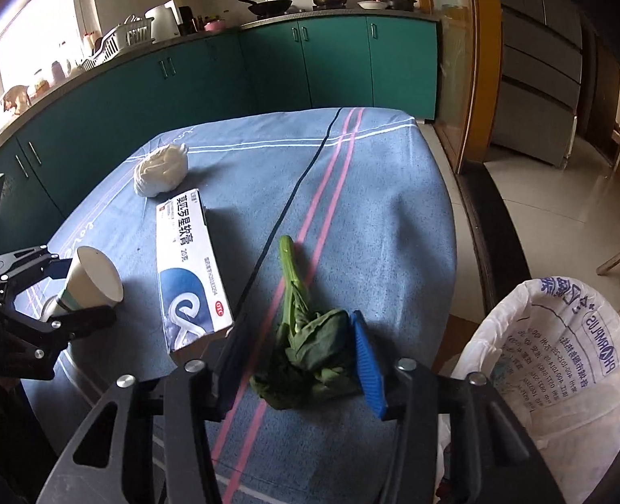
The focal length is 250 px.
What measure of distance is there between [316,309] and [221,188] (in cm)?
16.2

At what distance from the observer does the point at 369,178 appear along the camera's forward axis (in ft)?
0.667

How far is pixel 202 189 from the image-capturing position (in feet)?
0.774

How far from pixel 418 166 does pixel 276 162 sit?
14.2 cm

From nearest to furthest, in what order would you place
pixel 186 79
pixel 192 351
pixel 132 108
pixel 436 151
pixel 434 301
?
pixel 192 351, pixel 434 301, pixel 132 108, pixel 186 79, pixel 436 151

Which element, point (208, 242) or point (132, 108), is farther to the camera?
point (132, 108)

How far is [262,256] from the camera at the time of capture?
0.545ft

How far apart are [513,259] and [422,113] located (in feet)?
3.841

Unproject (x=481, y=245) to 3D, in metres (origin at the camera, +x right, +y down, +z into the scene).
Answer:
(0.607, -0.024, 0.731)

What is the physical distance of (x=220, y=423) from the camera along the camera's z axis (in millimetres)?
98

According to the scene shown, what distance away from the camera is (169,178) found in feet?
0.768

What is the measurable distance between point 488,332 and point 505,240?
2.890 ft

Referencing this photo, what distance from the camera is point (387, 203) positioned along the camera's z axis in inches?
7.01

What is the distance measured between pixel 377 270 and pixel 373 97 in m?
1.637

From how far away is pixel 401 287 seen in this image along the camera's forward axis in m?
0.135

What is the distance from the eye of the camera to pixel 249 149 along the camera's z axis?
0.283m

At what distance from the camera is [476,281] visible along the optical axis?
65.9cm

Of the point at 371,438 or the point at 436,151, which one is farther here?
the point at 436,151

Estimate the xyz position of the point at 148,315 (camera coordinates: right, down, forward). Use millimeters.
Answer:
(-113, 44, 143)

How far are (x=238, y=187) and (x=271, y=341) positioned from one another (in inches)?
6.23

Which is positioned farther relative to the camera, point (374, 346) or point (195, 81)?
point (195, 81)

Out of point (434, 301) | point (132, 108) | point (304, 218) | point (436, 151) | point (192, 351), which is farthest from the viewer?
point (436, 151)

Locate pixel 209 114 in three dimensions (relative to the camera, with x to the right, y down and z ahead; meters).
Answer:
(-0.555, -0.770, 1.150)
